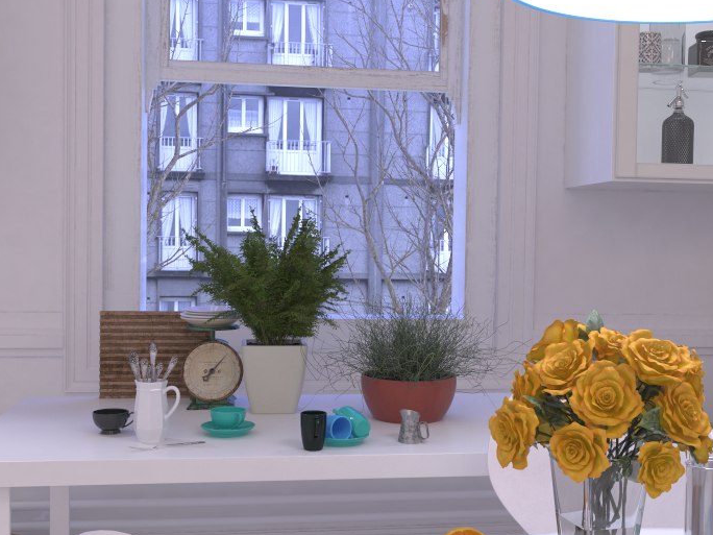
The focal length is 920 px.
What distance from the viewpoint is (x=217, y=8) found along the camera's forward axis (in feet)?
9.73

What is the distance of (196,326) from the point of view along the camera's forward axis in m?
2.41

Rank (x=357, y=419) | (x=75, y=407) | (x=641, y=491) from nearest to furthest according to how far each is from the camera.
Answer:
(x=641, y=491) < (x=357, y=419) < (x=75, y=407)

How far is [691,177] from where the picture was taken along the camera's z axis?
2.61 metres

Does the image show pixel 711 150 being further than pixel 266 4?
No

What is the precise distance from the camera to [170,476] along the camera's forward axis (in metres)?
1.84

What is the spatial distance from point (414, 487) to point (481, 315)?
1.94ft

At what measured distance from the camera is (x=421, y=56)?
305 centimetres

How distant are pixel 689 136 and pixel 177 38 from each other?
5.23 feet

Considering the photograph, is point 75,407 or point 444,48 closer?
point 75,407

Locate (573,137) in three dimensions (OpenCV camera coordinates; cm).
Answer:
(68, -41, 289)

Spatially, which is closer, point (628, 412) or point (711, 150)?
point (628, 412)

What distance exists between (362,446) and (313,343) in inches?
38.7

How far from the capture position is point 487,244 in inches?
118

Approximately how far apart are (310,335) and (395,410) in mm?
331

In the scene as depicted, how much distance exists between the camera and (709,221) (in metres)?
3.04

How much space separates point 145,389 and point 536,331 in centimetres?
142

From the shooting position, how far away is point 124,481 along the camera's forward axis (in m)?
1.83

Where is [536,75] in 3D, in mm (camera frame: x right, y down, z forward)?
(573, -611, 2934)

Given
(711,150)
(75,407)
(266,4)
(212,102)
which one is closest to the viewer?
(75,407)

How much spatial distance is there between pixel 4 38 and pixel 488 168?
1519 millimetres

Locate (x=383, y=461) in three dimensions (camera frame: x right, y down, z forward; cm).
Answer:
(5, 40, 190)

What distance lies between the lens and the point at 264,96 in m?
6.16
